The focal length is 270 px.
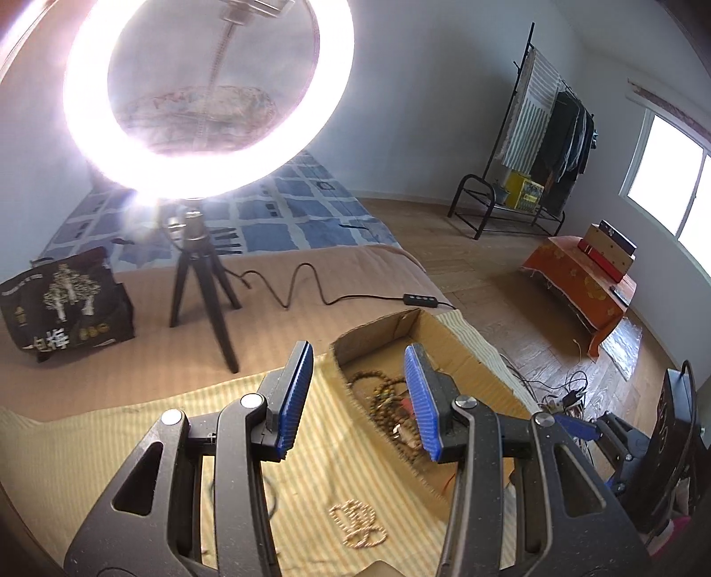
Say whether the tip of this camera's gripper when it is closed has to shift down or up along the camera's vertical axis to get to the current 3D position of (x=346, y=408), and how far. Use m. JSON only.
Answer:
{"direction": "down", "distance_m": 0.119}

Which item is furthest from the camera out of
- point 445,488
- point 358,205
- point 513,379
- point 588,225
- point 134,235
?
point 588,225

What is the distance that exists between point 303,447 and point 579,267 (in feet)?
5.206

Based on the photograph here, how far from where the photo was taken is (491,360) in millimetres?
424

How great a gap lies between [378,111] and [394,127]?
0.531 feet

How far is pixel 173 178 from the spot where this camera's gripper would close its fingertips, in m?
0.209

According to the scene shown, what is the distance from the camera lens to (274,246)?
0.569 meters

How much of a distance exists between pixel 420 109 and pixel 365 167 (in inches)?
21.74

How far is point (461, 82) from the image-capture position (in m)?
1.441

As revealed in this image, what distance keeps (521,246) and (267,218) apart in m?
1.998

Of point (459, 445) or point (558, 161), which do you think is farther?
point (558, 161)

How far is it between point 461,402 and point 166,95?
0.274 m

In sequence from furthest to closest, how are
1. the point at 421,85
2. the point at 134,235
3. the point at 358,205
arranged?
the point at 421,85, the point at 358,205, the point at 134,235

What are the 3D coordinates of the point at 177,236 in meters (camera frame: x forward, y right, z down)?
(0.232, -0.181, -0.044)

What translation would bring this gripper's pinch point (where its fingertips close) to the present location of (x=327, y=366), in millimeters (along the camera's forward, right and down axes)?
(188, -35, 70)

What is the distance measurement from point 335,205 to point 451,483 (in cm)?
76.5

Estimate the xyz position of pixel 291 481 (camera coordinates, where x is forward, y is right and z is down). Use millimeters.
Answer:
(221, -67, 208)

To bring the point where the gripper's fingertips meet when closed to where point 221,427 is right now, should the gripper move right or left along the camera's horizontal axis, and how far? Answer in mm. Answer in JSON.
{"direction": "left", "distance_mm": 38}

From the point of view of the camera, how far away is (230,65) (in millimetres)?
157

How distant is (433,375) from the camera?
0.093 m

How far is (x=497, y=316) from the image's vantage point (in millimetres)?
1096

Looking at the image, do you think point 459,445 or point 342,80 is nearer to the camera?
point 459,445

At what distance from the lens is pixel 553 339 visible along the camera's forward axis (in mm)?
1054

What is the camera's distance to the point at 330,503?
210 millimetres

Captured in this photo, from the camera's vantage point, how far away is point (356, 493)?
0.736ft

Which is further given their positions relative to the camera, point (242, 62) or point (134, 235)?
point (134, 235)

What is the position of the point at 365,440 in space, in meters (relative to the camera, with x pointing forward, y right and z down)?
(0.278, 0.010, 0.185)
